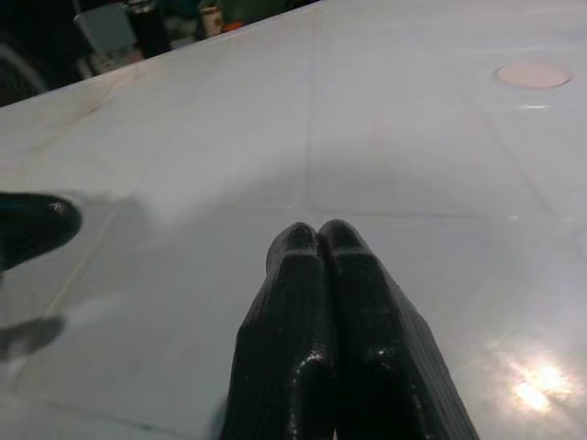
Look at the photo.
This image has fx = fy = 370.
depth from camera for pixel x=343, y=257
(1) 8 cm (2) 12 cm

(1) 8 cm

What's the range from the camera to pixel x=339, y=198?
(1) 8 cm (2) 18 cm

(2) 18 cm

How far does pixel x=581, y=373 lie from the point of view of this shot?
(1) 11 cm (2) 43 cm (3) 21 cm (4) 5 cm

(1) 11 cm

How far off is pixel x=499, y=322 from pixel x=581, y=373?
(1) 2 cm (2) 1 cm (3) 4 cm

(1) 2 cm

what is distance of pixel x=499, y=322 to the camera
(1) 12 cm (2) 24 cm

(1) 12 cm

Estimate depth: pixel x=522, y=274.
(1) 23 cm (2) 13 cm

(2) 13 cm

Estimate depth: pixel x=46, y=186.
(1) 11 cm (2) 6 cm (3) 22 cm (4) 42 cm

(3) 22 cm

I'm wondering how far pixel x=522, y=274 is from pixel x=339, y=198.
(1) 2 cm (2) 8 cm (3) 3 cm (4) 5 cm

(2) 8 cm

